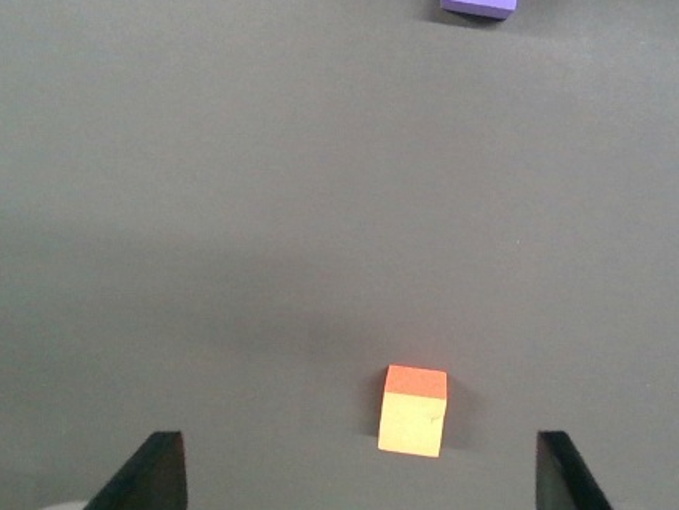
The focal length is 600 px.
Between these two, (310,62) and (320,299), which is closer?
(310,62)

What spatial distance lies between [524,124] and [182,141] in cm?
33.5

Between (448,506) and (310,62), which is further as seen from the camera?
(448,506)

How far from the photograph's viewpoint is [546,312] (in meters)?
0.591

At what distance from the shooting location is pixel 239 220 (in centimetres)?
61.8

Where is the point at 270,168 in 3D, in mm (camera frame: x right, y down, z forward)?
(-67, -86, 600)

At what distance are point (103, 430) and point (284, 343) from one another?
0.789ft

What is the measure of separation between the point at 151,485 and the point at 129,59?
542mm

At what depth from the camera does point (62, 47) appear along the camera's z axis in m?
0.603

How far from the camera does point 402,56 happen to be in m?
0.555

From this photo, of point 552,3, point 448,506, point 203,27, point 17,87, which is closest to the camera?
point 552,3

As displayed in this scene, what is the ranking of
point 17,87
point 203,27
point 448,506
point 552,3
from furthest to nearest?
point 448,506
point 17,87
point 203,27
point 552,3

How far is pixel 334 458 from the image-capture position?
0.667 meters

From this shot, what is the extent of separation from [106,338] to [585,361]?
50.9 centimetres

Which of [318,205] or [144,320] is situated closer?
[318,205]

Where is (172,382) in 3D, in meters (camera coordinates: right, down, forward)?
(-0.181, 0.138, 0.674)

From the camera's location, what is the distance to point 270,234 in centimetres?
61.6

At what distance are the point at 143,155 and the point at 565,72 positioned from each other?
41.8 centimetres

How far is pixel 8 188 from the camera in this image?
64.8 cm

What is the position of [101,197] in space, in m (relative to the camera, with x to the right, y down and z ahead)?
(-0.243, -0.059, 0.635)

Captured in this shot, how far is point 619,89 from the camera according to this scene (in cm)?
53.1

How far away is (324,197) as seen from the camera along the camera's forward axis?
1.963ft

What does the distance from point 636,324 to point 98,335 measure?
56.6 centimetres
